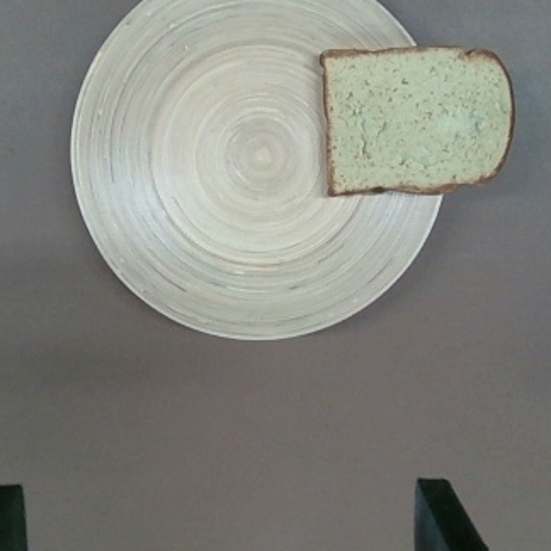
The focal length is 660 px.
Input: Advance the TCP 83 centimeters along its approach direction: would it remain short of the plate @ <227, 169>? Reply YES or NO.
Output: NO
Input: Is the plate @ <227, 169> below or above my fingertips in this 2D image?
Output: above
